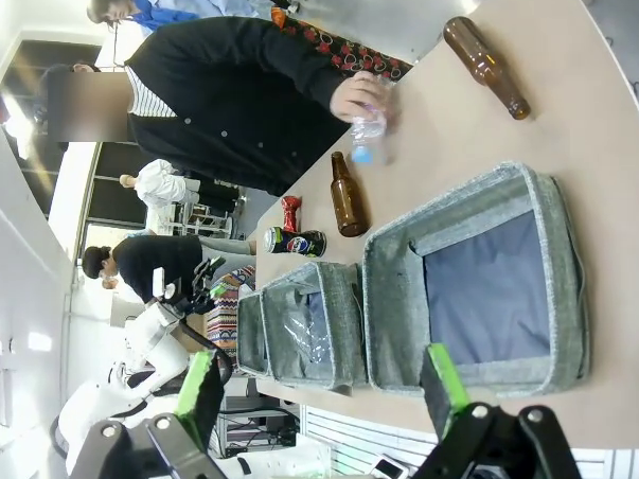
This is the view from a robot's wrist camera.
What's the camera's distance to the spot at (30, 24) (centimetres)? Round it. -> 306 cm.
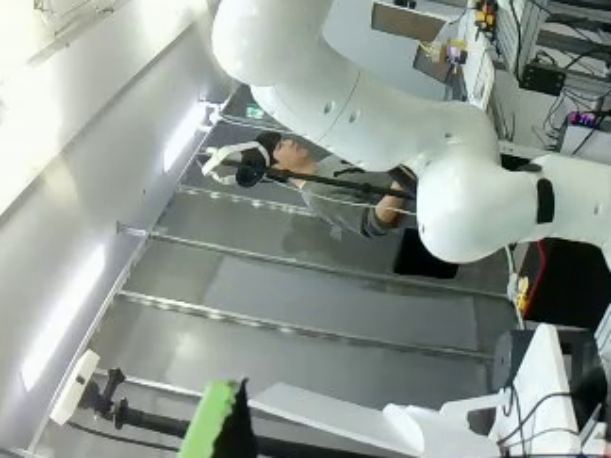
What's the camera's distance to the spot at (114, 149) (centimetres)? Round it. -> 387 cm.
